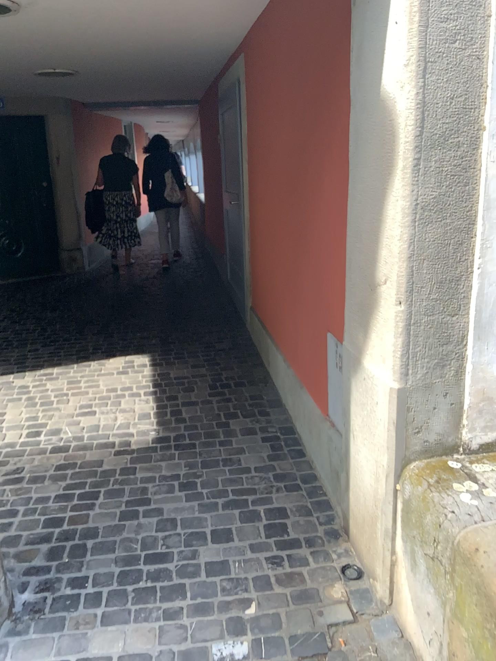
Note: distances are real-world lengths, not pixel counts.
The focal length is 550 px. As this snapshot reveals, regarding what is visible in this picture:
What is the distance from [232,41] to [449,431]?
3.22 metres

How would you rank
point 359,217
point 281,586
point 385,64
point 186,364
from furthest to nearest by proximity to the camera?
1. point 186,364
2. point 281,586
3. point 359,217
4. point 385,64

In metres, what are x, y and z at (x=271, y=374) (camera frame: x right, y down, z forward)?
(0.16, 0.33, 3.62)

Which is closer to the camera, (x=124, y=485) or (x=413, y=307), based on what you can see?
(x=413, y=307)

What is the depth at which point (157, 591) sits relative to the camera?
1.92 meters

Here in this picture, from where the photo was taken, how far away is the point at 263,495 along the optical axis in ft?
7.95

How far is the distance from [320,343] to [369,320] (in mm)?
655

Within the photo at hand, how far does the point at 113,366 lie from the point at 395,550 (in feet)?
8.79

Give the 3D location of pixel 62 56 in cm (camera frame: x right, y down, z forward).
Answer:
(-135, -194, 403)

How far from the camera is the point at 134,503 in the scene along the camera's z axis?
7.83 ft

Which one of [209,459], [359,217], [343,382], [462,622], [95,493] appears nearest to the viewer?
[462,622]

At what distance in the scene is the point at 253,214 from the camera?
3.93 meters

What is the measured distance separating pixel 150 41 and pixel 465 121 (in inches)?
116

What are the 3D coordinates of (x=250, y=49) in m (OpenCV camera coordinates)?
(0.02, -1.77, 3.57)

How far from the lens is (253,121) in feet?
12.1

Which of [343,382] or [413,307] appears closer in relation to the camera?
[413,307]

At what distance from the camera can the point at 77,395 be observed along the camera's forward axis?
3.48 meters

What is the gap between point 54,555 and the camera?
82.6 inches

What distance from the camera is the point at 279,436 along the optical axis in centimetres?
294

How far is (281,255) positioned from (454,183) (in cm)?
173

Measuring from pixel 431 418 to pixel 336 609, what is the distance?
0.74m

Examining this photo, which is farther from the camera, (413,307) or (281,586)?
(281,586)

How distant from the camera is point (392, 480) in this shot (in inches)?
65.7
